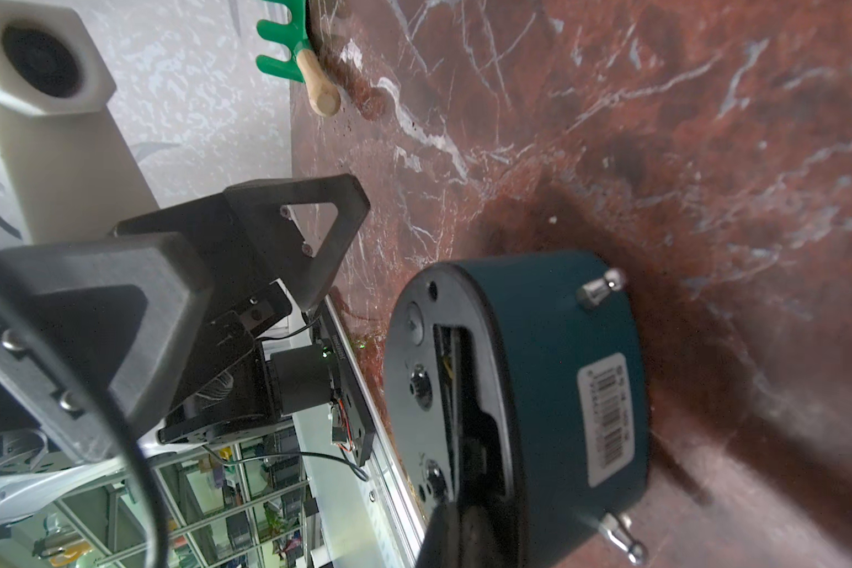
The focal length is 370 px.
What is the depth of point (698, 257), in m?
0.093
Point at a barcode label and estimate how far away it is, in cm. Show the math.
Position in the image: (599, 378)
Edges: (601, 359), (613, 473)
Span in pixels = sqrt((613 - 601)^2 + (473 - 359)^2) = 115 px
Real span ≈ 2.8 cm
Depth = focal length * real span / span in pixels = 370 * 2.8 / 115 = 9.0 cm
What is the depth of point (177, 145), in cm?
49.1
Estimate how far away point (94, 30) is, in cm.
39.6
